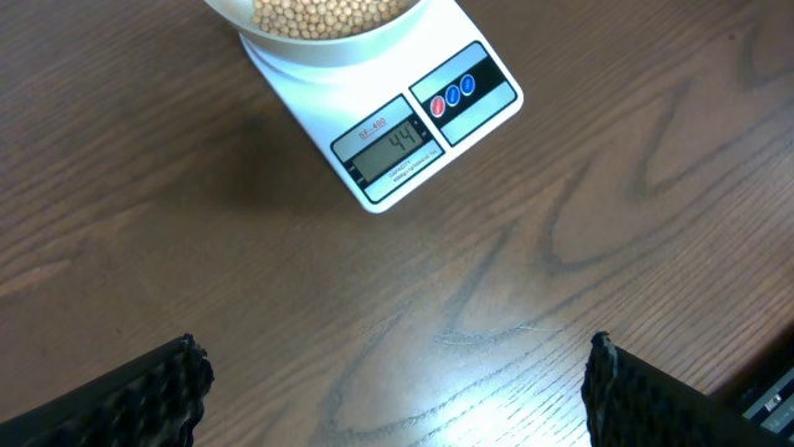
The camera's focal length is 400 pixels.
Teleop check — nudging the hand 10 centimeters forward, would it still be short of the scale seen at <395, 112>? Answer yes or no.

yes

